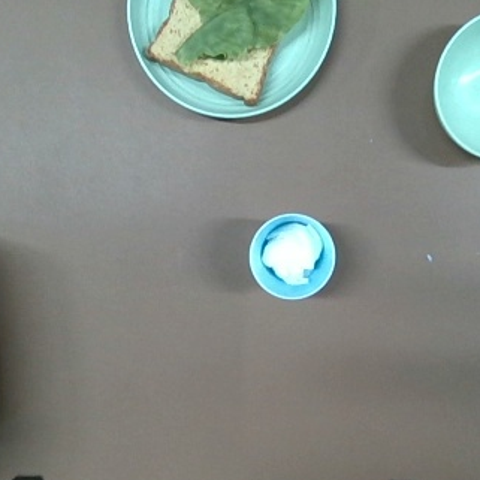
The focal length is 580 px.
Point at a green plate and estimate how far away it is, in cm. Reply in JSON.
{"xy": [144, 17], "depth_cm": 55.3}
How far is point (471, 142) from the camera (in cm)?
54.7
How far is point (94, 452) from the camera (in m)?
0.640
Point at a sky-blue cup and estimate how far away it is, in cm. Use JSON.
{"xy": [266, 278], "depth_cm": 56.0}
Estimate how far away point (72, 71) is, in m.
0.579
